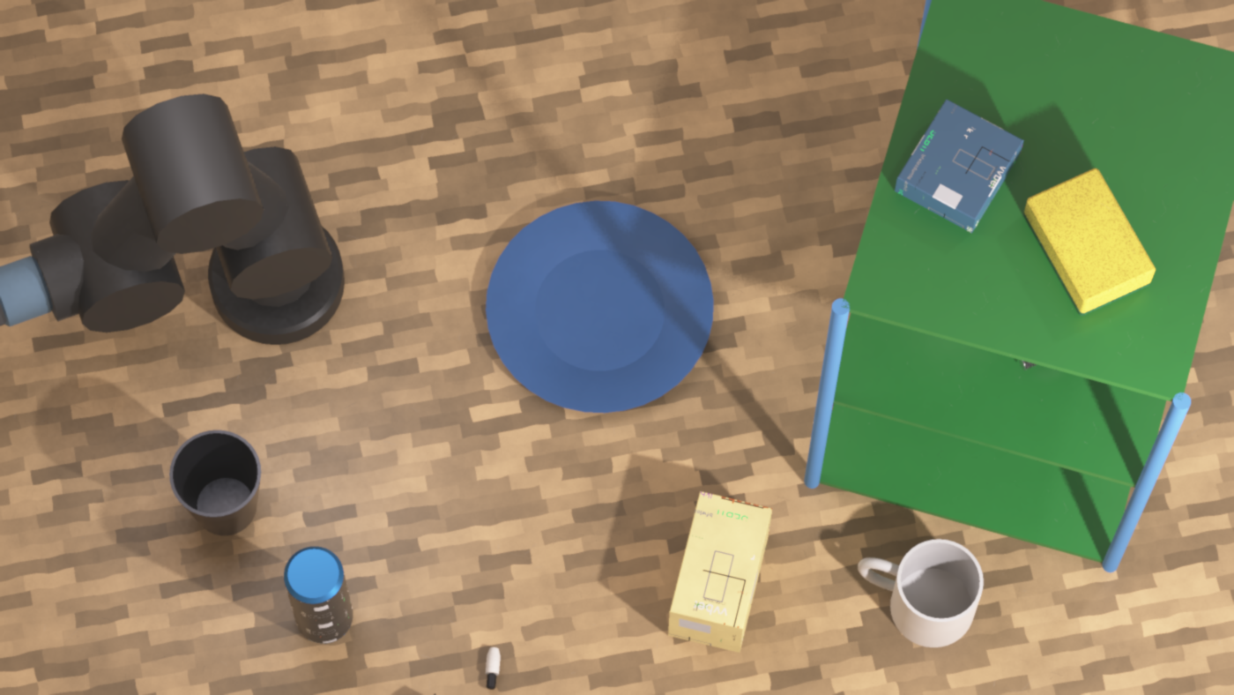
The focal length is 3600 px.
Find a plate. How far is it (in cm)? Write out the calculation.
Pixel: (599, 306)
Edge pixels: (486, 306), (712, 306)
Size in pixels = 712 − 486 = 226 px
Actual size ≈ 21.3 cm
Distance = focal length × actual size / size in pixels = 3600 × 21.3 / 226 = 339.3 cm
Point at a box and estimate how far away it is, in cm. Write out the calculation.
Pixel: (959, 166)
Edge pixels: (932, 210), (986, 120)
Size in pixels = √((986 − 932)² + (210 − 120)²) = 105 px
Actual size ≈ 8.8 cm
Distance = focal length × actual size / size in pixels = 3600 × 8.8 / 105 = 301.7 cm
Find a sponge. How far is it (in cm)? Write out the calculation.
Pixel: (1089, 242)
Edge pixels: (1057, 185), (1120, 298)
Size in pixels = √((1120 − 1057)² + (298 − 185)²) = 129 px
Actual size ≈ 10.6 cm
Distance = focal length × actual size / size in pixels = 3600 × 10.6 / 129 = 295.8 cm
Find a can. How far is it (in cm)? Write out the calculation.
Pixel: (318, 594)
Edge pixels: (290, 601), (346, 587)
Size in pixels = √((346 − 290)² + (601 − 587)²) = 58 px
Actual size ≈ 5.1 cm
Distance = focal length × actual size / size in pixels = 3600 × 5.1 / 58 = 316.6 cm
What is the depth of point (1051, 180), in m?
2.967
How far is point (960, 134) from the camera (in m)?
2.949
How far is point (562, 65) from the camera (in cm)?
349.2
